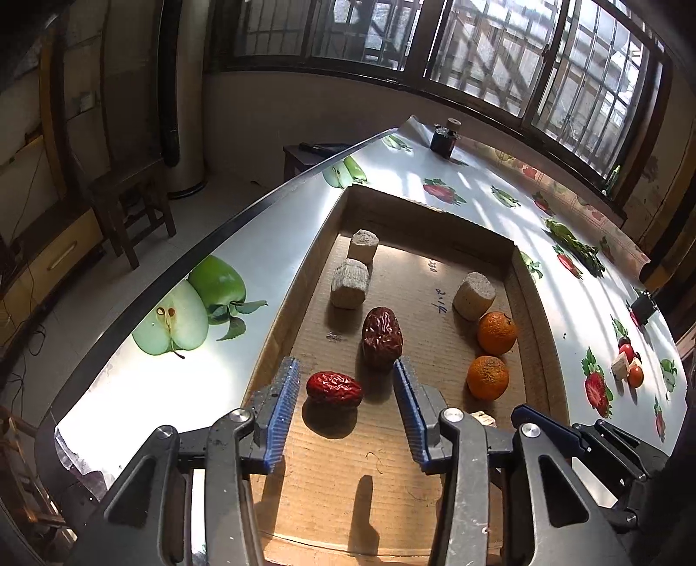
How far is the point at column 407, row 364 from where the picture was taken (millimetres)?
approx. 115 mm

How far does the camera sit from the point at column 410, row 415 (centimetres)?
approx. 8.7 cm

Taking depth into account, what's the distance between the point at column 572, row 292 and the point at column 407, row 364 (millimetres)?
approx. 352 mm

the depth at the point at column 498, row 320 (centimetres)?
approx. 18.0 cm

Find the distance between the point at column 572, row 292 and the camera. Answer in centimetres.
approx. 29.0 cm

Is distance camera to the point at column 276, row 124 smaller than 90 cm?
no

